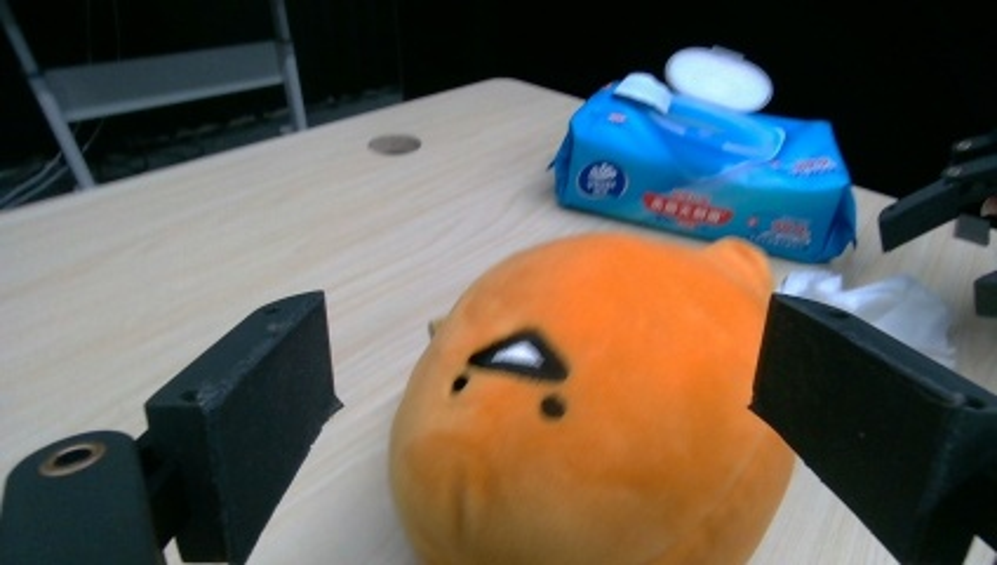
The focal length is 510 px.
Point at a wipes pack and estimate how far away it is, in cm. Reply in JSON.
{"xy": [694, 168], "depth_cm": 34.3}
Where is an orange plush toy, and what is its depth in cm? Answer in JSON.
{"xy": [586, 453], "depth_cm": 11.5}
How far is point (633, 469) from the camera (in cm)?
11.5
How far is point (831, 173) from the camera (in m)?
0.333
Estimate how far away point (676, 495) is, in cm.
11.5
